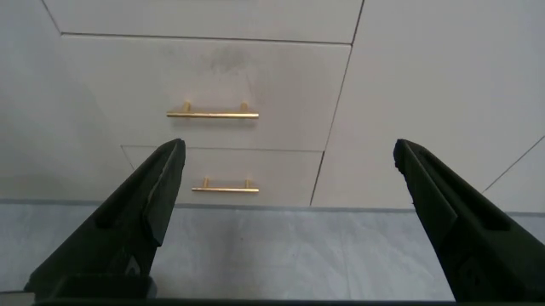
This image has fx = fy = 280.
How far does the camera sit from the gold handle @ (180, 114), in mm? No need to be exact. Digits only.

444

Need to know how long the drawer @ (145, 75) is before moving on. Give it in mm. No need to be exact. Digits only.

388

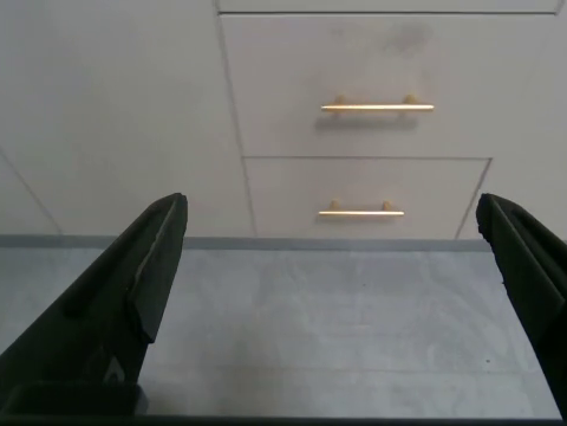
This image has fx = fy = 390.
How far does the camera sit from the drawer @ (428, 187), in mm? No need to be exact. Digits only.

660

